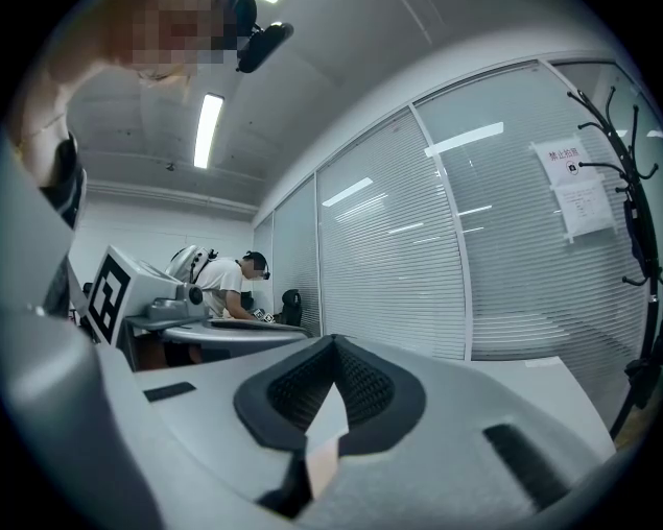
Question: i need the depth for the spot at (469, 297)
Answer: It's 55.9 cm away.

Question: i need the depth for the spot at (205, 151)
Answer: It's 132.8 cm away.

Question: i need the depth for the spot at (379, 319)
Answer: It's 92.5 cm away.

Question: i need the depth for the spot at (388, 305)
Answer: It's 88.7 cm away.

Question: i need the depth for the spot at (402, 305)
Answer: It's 82.5 cm away.

